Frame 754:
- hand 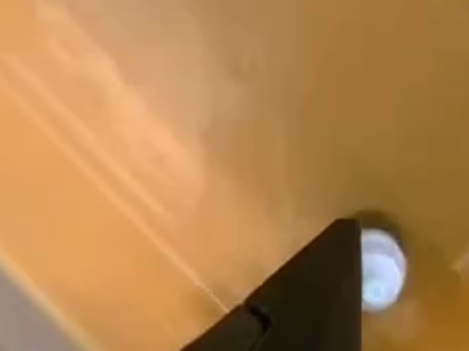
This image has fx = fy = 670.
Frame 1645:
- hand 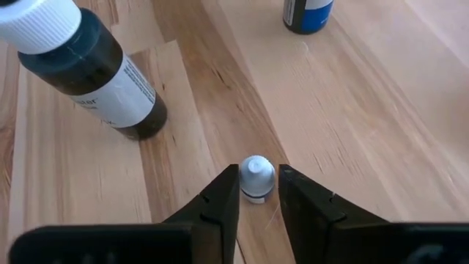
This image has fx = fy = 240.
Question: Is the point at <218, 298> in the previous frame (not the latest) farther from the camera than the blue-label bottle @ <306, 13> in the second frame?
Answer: yes

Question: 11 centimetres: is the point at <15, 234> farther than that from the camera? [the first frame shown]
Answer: yes

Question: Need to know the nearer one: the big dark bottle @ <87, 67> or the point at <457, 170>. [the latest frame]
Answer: the big dark bottle @ <87, 67>

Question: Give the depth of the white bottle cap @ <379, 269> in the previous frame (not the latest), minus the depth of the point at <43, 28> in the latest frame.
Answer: 11 centimetres

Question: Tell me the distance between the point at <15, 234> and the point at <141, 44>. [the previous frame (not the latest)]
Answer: 6 centimetres

